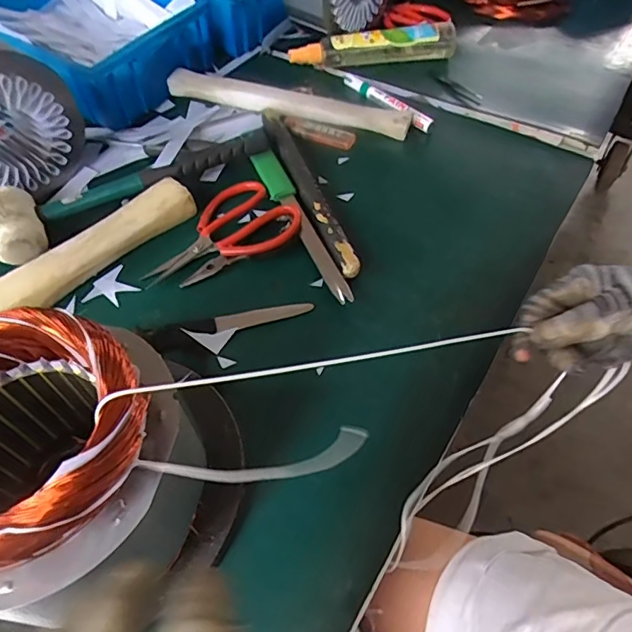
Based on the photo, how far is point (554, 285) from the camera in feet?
1.23

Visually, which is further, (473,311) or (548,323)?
(473,311)

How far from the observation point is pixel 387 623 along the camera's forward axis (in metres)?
0.49

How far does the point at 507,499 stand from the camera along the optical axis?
0.99m

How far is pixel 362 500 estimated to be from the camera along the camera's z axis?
0.35 m

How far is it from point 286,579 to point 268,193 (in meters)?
0.36

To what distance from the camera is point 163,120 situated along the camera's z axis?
0.62 metres

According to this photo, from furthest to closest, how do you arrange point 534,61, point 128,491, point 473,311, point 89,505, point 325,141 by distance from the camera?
point 534,61
point 325,141
point 473,311
point 128,491
point 89,505

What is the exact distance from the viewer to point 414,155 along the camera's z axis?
0.57m

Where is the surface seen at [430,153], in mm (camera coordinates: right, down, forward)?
(128, -181, 566)

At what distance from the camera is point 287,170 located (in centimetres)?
53.9

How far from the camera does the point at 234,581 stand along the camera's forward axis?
0.32m

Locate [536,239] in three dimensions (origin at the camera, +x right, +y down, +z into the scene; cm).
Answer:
(21.7, -7.5, 49.7)

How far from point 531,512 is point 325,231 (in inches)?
31.61

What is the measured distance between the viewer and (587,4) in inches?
32.89

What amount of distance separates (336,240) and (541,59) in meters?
0.42

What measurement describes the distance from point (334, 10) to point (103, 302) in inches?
18.18

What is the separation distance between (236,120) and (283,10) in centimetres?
18.9

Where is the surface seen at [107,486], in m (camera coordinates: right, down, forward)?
(-0.092, 0.075, 0.223)

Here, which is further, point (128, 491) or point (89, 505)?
point (128, 491)

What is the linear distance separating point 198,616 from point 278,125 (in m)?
0.52

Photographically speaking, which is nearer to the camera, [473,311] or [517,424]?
[517,424]

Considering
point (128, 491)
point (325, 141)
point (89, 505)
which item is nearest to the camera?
point (89, 505)
